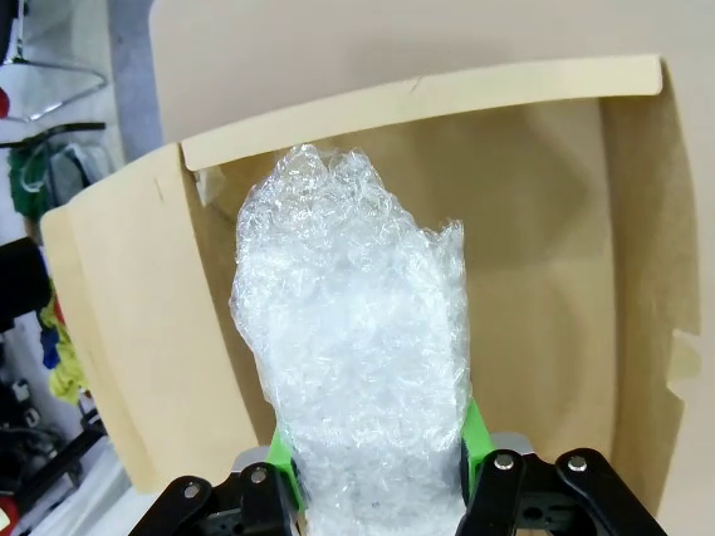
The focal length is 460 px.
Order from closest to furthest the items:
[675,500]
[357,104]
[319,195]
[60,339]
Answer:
[319,195] < [357,104] < [675,500] < [60,339]

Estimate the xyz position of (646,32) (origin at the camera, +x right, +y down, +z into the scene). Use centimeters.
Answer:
(15.1, -12.7, 18.4)

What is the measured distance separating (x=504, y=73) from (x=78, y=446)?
1.78 m

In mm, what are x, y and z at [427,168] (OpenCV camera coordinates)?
(36, -52, 231)

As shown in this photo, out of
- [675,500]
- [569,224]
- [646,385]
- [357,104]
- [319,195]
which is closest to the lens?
[319,195]

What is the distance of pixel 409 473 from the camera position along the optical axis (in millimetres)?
116

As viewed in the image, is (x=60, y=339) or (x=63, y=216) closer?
(x=63, y=216)

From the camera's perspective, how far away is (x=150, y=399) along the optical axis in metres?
0.25

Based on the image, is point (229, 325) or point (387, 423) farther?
point (229, 325)

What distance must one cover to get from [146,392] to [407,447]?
19.4 centimetres

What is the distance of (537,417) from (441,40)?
22.2 cm

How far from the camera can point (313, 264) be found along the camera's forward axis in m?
0.11

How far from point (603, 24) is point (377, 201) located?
18.7cm

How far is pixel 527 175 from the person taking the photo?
220 mm

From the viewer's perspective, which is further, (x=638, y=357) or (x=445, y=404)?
(x=638, y=357)

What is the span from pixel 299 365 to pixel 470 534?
5.7 centimetres

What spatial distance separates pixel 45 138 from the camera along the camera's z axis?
118.2 centimetres

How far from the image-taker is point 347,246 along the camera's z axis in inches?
4.19

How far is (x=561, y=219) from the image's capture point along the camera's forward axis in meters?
0.22

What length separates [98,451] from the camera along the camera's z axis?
5.172 ft

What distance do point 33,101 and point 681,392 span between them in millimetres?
1961

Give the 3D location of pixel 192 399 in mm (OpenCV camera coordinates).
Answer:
(-83, 66, 213)

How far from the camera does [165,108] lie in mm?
259
